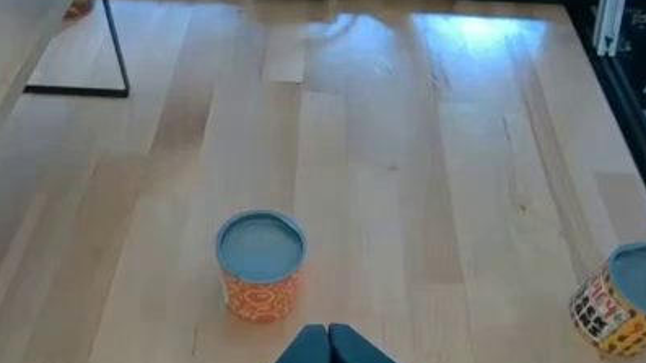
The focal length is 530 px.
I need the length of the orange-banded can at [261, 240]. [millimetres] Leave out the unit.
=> 83
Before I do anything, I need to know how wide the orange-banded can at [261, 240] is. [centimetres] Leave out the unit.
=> 5.6
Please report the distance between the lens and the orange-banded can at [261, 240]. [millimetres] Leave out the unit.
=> 388
